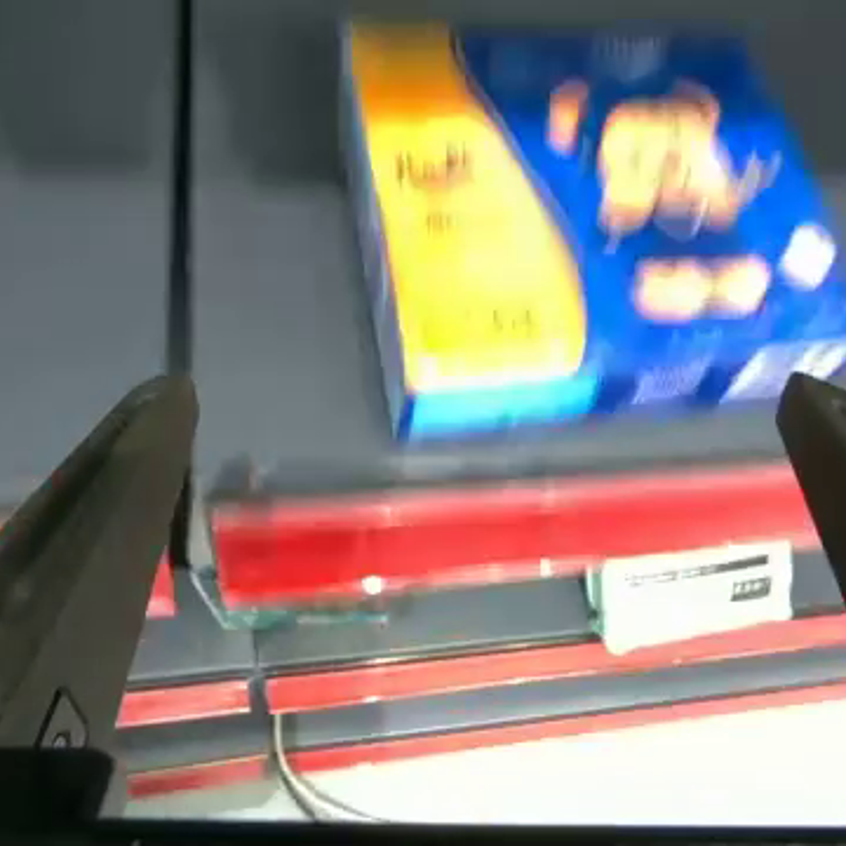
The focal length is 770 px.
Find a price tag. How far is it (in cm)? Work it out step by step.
Location: (689, 595)
Edge pixels: (590, 610), (792, 581)
Size in the image = √((792 − 590)² + (610 − 581)²) = 204 px
Physical size ≈ 18.3 cm
Depth = focal length × physical size ÷ size in the image = 770 × 18.3 ÷ 204 = 69.1 cm
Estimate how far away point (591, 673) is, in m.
0.70
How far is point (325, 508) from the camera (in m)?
0.26
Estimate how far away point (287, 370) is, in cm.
27.4
